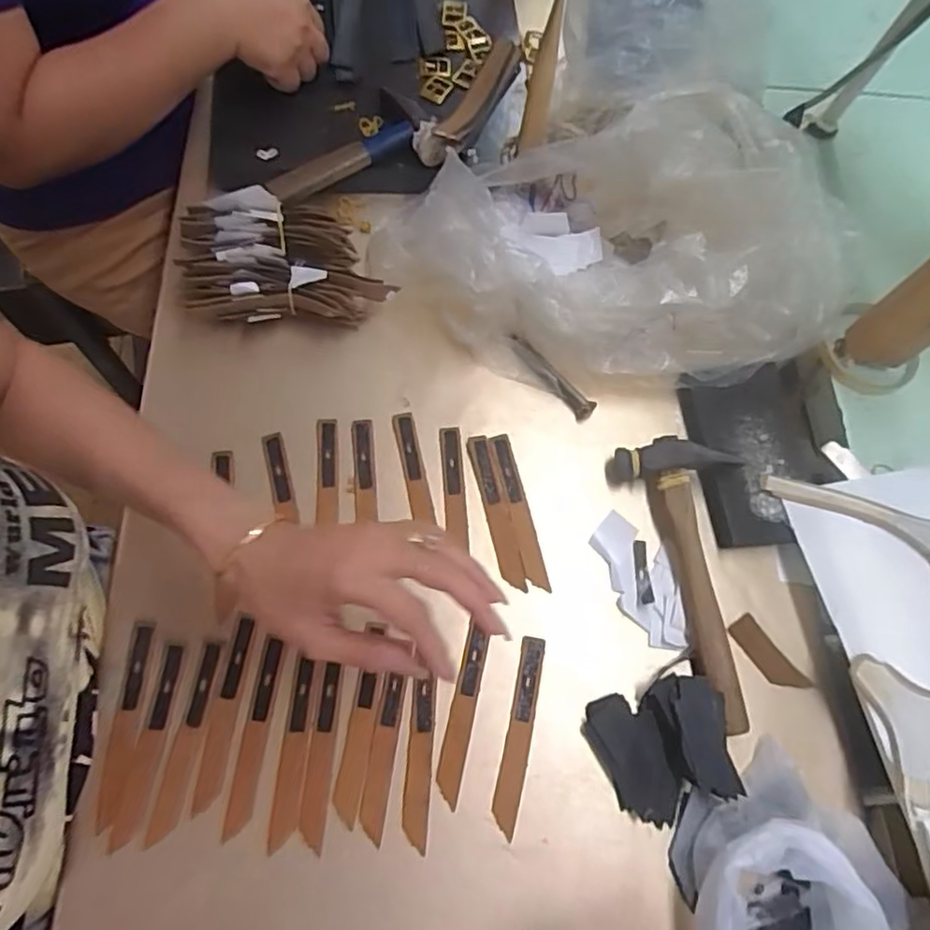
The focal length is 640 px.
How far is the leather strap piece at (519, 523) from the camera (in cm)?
49.9
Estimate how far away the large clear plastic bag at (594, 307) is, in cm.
52.2
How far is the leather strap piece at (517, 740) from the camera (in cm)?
44.4
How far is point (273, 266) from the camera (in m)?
0.515
